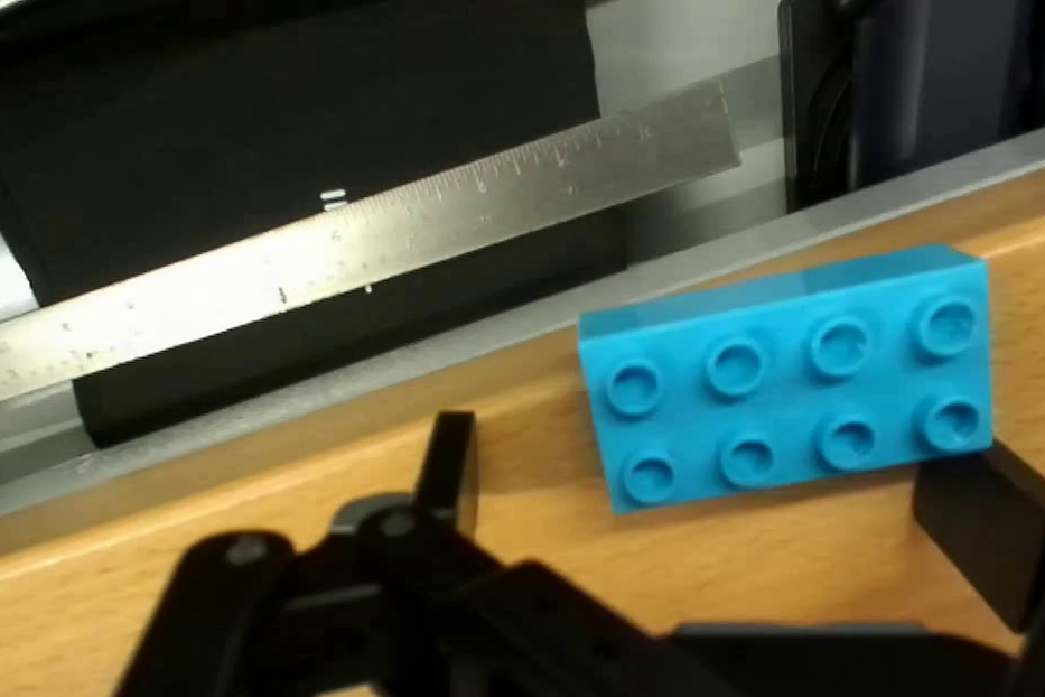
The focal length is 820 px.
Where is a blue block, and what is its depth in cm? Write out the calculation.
Position in the image: (795, 393)
Edge pixels: (591, 416), (990, 340)
Span in pixels = sqrt((990 - 591)**2 + (416 - 340)**2) = 406 px
Actual span ~ 6.4 cm
Depth = focal length * actual span / span in pixels = 820 * 6.4 / 406 = 12.9 cm
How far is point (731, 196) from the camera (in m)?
0.29
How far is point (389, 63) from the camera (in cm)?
24.3
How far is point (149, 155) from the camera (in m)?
0.25
